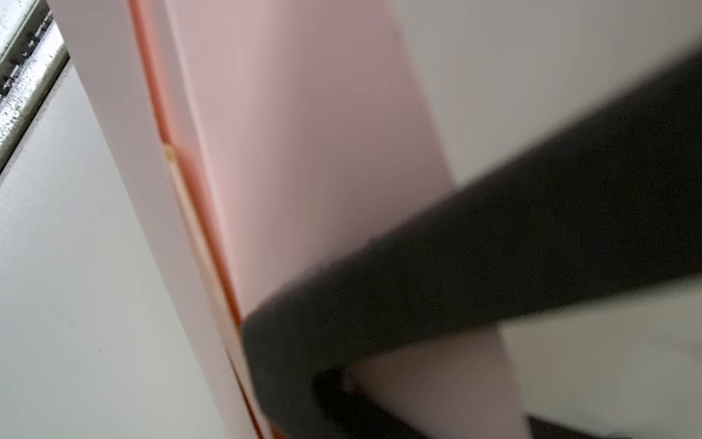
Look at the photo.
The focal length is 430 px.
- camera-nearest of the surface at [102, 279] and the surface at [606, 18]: surface at [102, 279]
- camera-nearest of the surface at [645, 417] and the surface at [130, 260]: surface at [130, 260]
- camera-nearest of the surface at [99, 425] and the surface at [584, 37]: surface at [99, 425]
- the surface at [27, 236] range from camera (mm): 195
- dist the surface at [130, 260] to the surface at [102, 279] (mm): 18
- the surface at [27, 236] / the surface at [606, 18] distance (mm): 412
